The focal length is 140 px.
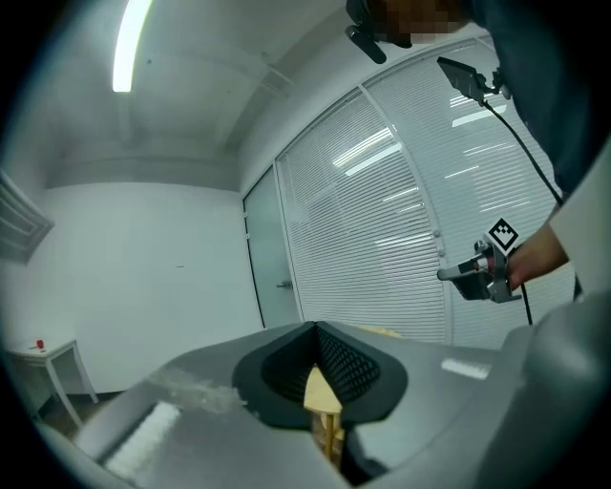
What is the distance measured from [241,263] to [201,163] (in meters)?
1.690

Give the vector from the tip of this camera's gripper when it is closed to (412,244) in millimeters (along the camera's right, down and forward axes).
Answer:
(541, -62, 551)

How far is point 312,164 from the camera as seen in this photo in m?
1.112

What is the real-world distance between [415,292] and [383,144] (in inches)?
34.72

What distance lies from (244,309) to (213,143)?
8.721ft

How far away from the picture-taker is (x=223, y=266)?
1.695 m

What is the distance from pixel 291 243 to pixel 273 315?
3.203 feet

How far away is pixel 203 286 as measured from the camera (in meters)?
1.478

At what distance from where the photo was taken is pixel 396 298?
0.718 metres

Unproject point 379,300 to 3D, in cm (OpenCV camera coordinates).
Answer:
(43.0, 33.2, 78.9)

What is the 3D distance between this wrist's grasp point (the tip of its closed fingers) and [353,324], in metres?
0.983

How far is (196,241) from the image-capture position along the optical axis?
1523 millimetres

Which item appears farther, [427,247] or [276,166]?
[276,166]

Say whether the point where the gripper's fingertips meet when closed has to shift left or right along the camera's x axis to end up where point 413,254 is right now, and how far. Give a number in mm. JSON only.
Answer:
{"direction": "right", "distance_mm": 547}

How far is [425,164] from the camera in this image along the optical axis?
0.582 meters

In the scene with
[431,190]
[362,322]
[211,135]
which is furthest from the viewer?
[211,135]

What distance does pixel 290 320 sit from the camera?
138.4cm

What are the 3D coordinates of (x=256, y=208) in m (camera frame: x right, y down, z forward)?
(-0.674, -0.479, 1.774)

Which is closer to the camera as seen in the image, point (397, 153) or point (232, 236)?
point (397, 153)

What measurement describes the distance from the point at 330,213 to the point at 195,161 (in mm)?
2277

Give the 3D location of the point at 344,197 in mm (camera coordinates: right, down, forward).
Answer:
(243, -329, 934)

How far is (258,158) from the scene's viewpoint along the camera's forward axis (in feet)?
5.508

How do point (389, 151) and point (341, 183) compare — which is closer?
point (389, 151)

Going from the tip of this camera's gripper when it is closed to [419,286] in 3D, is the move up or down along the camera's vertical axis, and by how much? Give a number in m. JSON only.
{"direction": "down", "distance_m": 0.161}

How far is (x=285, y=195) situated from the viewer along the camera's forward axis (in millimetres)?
1345

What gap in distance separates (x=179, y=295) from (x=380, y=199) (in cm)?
210.7

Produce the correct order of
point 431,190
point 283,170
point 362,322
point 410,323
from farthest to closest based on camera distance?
point 283,170 → point 362,322 → point 410,323 → point 431,190
